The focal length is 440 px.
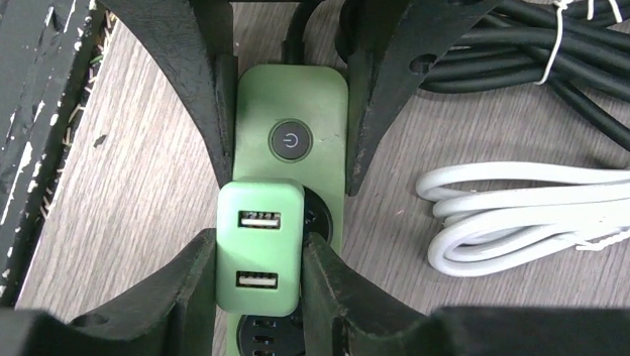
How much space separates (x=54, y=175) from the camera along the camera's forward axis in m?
0.196

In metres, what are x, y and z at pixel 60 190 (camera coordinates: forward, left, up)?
(0.195, 0.121, -0.006)

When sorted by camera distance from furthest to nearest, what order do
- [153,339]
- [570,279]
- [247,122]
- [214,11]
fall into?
[570,279] → [247,122] → [214,11] → [153,339]

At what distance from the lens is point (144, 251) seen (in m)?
0.199

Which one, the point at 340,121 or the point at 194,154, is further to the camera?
the point at 194,154

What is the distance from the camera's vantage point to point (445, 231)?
0.190 m

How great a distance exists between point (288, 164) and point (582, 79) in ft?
0.430

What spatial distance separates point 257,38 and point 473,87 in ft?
0.327

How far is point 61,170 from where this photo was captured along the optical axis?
0.196 metres

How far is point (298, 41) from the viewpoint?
0.663ft

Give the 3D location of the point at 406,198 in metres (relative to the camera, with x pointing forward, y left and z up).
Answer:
(0.214, -0.043, -0.010)

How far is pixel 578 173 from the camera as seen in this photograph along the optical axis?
187mm

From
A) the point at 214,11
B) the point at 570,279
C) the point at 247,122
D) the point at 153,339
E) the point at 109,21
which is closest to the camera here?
the point at 153,339

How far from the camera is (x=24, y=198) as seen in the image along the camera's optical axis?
0.632ft

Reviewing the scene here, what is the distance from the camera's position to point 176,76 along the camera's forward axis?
13.1cm

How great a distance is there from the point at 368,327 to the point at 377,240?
0.145 m

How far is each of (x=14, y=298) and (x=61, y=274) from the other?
0.092ft

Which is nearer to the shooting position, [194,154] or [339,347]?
[339,347]

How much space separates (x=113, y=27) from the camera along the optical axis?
0.655 ft

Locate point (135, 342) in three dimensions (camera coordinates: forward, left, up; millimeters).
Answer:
(57, 25, -23)

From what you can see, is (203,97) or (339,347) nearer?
(339,347)

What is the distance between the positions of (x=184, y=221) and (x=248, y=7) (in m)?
0.106

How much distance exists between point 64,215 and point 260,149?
0.103 metres
